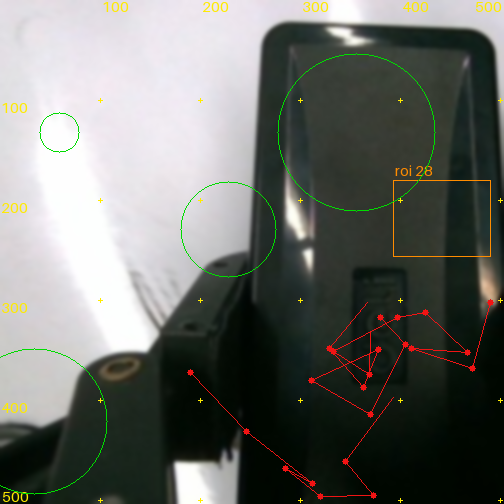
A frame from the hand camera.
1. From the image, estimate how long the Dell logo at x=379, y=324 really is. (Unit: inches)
around 0.7 inches
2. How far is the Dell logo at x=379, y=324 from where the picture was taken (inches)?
around 3.0 inches
